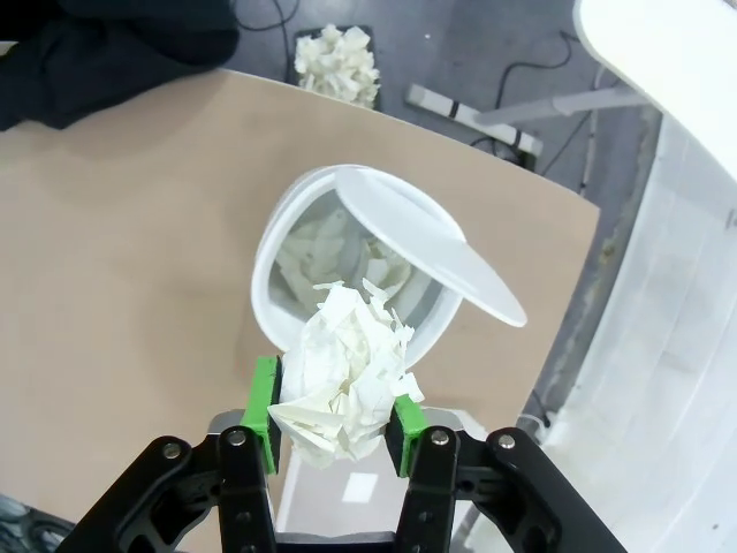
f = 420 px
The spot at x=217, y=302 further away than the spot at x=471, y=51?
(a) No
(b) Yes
(a) No
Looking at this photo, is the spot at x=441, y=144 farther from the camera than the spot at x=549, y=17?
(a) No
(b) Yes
(a) No
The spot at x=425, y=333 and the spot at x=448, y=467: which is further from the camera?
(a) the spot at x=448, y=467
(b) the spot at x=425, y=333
(b) the spot at x=425, y=333
